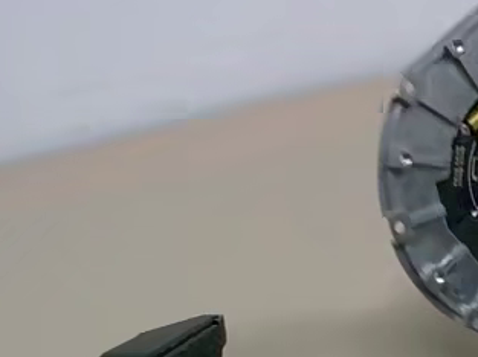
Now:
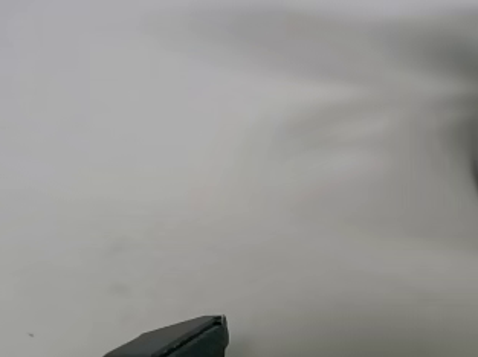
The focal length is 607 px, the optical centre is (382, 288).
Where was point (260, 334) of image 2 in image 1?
out of view
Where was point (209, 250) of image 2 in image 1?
out of view
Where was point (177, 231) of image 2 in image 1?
out of view
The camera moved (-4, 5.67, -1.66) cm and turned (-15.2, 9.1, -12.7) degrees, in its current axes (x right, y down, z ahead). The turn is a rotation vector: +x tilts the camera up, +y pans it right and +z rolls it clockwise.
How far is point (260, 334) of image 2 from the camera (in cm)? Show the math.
Match in image 1: out of view, so can't triangulate
Depth by eye ≈ 12.5 cm
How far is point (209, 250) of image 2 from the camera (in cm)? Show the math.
Match in image 1: out of view, so can't triangulate
Depth by eye ≈ 14.0 cm
